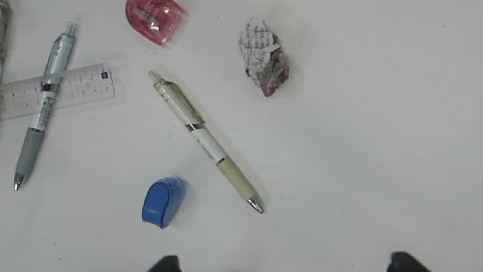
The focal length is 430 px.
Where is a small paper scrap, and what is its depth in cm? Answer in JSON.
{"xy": [267, 68], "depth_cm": 33.4}
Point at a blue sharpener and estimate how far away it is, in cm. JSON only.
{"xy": [164, 196], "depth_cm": 33.3}
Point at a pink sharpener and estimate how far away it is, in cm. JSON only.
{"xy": [153, 13], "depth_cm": 35.2}
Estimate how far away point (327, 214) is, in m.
0.358
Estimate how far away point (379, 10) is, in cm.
35.1
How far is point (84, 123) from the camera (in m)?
0.374
